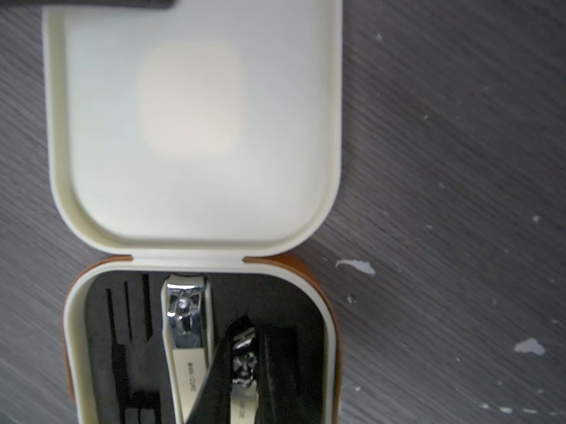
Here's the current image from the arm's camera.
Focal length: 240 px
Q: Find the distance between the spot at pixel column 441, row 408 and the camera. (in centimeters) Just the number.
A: 11.2
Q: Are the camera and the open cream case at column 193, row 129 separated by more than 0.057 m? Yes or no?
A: Yes
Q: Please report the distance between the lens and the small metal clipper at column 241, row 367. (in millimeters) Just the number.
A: 75
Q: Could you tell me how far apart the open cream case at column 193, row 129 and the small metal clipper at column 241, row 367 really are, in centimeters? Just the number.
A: 7.9
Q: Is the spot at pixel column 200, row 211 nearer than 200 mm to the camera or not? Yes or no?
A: Yes
